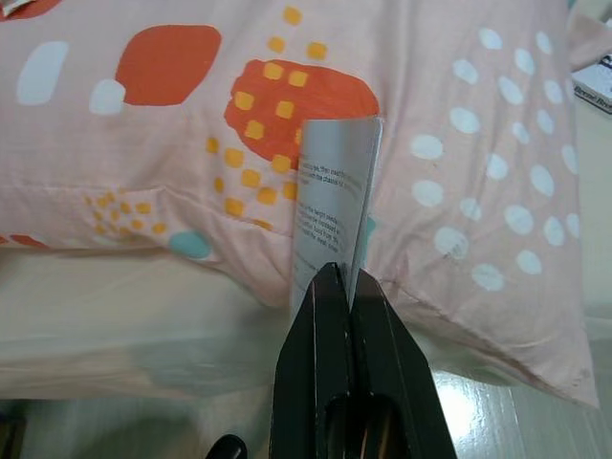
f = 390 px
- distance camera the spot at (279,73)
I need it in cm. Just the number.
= 19.9
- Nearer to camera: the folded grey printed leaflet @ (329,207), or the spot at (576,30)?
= folded grey printed leaflet @ (329,207)
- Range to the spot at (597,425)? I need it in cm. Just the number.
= 64.9
